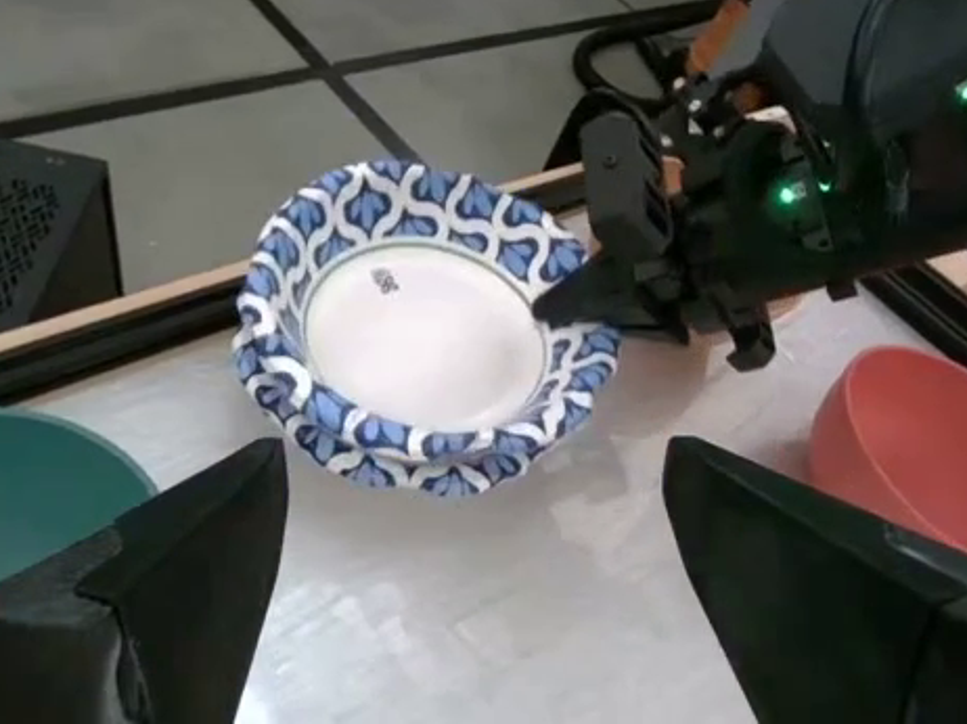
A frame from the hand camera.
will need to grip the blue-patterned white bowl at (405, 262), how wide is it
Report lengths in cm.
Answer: It measures about 18.5cm.
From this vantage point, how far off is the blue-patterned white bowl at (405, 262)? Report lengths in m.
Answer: 0.400m or so.
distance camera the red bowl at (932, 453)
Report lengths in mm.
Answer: 445mm from the camera.
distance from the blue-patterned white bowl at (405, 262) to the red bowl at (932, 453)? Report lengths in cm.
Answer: I'd say 37.3cm.
